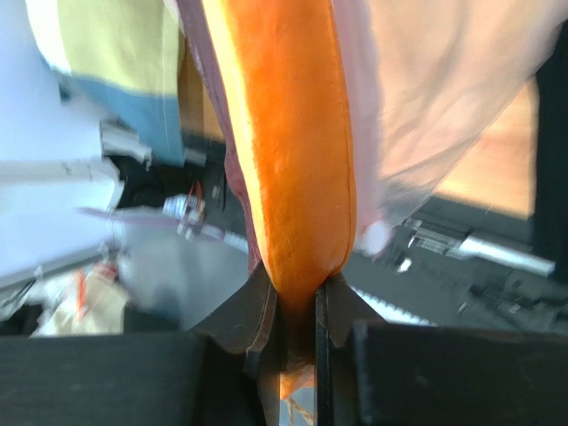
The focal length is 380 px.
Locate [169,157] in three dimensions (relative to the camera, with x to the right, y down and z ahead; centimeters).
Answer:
(-17.8, -8.6, 60.0)

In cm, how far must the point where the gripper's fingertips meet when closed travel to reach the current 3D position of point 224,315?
6.8

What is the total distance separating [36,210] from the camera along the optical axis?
1.534ft

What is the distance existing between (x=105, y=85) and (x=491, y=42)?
0.49 metres

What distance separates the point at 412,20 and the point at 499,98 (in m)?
0.11

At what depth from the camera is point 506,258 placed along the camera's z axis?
1.215ft

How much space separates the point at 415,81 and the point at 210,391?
39.5cm

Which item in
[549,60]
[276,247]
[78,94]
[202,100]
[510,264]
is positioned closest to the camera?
[276,247]

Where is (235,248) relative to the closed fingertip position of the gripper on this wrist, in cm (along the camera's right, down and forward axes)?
(-8.5, 4.3, 49.5)

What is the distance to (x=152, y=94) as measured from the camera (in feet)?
1.76

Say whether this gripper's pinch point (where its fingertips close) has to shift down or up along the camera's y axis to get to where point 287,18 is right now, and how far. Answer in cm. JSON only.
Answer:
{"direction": "up", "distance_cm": 5.7}

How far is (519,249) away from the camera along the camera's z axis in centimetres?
36.2

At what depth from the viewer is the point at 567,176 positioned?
30.5cm

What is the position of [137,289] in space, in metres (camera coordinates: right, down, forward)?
(-0.352, 0.185, 0.931)

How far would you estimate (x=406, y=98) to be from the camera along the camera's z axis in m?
0.39

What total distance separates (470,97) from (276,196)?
13.11 inches

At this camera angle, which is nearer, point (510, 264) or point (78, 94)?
point (510, 264)

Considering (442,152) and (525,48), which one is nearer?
(525,48)

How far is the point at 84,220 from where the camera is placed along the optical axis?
0.88 metres

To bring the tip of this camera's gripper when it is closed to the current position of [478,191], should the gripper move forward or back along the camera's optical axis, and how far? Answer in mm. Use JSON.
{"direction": "forward", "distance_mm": 223}

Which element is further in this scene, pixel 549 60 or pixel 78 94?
pixel 78 94

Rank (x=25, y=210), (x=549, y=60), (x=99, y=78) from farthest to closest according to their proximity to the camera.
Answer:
(x=99, y=78) → (x=25, y=210) → (x=549, y=60)

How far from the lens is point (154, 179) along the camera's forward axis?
1.896 feet

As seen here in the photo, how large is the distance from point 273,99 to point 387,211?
37.8 cm

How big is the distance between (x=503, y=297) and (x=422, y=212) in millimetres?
119

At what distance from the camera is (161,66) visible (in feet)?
1.73

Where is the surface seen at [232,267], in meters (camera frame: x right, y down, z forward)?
(-0.089, 0.094, 0.664)
